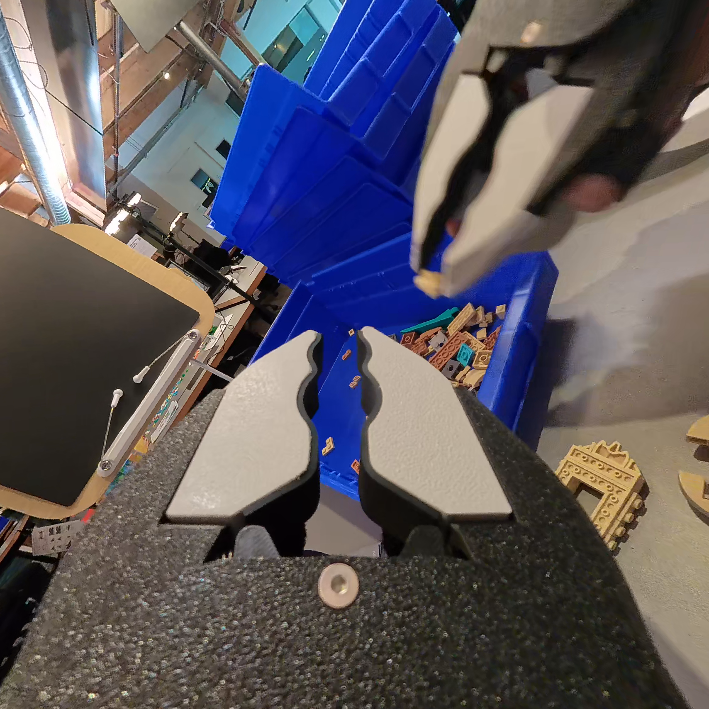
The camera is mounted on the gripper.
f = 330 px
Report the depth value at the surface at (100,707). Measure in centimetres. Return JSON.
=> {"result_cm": 3.7}
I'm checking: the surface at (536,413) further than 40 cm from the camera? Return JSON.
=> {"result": false}
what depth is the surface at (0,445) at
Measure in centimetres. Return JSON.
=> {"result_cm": 36.1}
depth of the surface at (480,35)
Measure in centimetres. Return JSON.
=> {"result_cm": 15.4}
